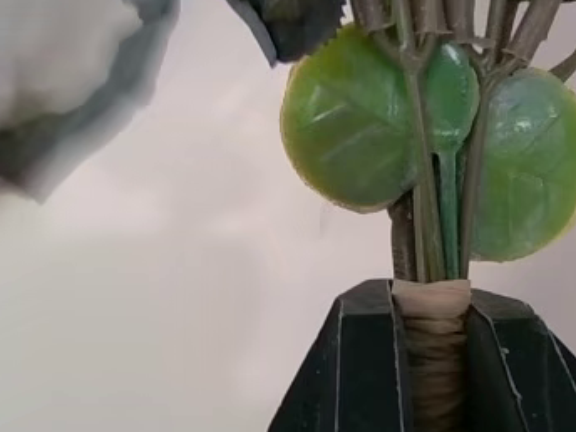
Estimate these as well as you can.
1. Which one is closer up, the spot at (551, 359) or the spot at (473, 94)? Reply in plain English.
The spot at (551, 359) is nearer the lens.
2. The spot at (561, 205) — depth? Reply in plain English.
That's 0.097 meters.
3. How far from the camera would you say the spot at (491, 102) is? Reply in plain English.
Roughly 0.095 meters.
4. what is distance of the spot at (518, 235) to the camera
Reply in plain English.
About 0.097 meters from the camera.
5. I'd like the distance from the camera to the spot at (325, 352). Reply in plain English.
It's roughly 0.077 meters from the lens.
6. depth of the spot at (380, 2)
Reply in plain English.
That's 0.096 meters.
